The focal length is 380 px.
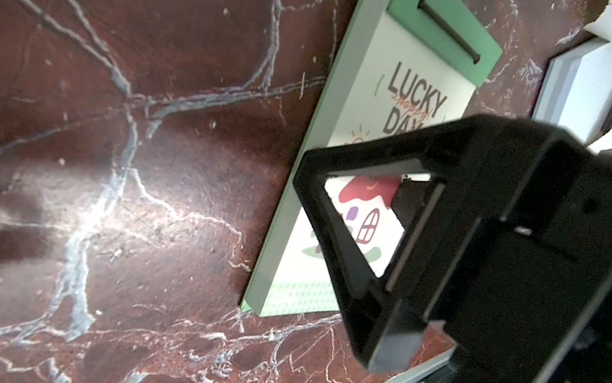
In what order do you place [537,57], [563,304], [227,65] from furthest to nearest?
[537,57]
[227,65]
[563,304]

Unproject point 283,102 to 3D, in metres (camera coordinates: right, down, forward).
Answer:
(-0.010, -0.032, 0.154)

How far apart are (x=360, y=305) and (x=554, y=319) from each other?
4.4 centimetres

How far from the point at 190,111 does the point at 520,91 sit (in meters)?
0.254

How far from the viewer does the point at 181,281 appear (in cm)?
14.8

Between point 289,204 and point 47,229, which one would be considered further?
point 289,204

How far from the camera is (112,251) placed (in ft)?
0.401

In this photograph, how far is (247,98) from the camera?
0.463 ft

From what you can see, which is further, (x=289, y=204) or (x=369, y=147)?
(x=289, y=204)

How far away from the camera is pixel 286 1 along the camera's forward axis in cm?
13.9

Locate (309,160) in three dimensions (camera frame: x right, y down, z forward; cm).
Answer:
(0.0, -1.1, 15.4)

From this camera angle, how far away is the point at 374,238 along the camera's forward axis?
0.689 ft

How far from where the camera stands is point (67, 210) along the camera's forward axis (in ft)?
0.351

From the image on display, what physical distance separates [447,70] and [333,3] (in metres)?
0.068

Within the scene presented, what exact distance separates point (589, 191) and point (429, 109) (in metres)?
0.119

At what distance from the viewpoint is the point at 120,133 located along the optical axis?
111 millimetres

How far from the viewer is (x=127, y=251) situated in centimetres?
12.6

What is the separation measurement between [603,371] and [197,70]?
0.415ft

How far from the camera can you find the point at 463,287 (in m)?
0.095

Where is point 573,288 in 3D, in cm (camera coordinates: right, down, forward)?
(4.9, 1.8, 8.2)

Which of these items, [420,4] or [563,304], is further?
[420,4]

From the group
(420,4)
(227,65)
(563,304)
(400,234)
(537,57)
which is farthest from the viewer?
(537,57)

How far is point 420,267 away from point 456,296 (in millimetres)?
10
